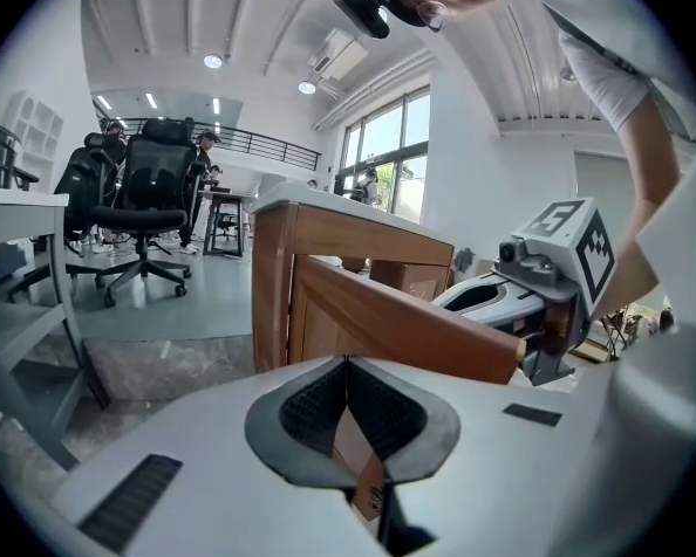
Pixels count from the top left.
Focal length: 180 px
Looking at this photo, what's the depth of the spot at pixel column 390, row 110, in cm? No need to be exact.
377 cm.
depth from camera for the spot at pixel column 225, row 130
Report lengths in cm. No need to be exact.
399 cm.
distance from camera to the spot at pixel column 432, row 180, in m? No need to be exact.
2.91 m.
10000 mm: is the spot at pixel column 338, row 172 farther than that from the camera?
Nope.
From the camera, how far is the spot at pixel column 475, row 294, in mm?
158 mm.
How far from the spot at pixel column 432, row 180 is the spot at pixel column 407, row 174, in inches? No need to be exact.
39 in.
